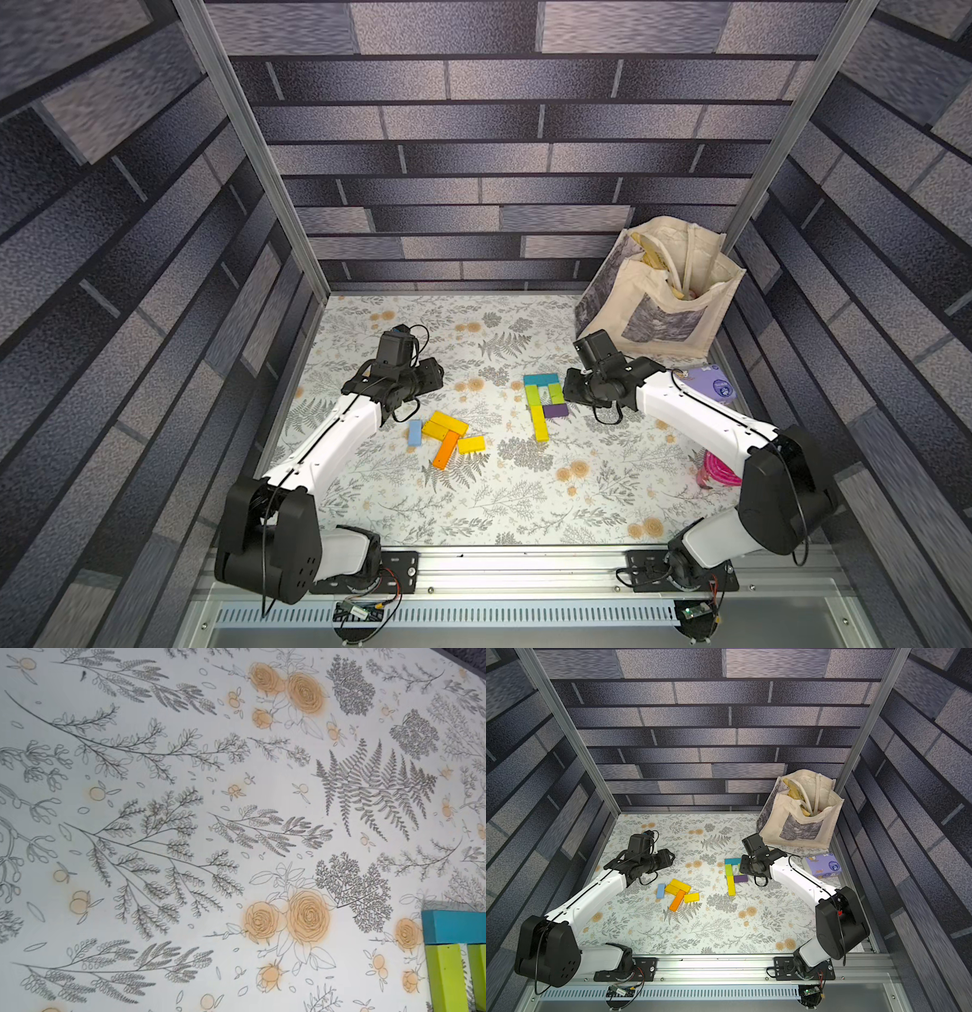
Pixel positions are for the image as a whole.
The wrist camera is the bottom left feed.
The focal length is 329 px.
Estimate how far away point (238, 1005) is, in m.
0.229
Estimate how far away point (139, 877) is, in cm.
21.7
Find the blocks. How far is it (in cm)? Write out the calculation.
Location: (445, 987)
Endpoints: (430, 988), (465, 983)
Span in the image = sqrt((465 - 430)^2 + (988 - 983)^2) = 35 px
True span: about 3.3 cm
Depth = focal length * true span / span in the image = 329 * 3.3 / 35 = 31.0 cm
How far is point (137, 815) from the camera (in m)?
0.223
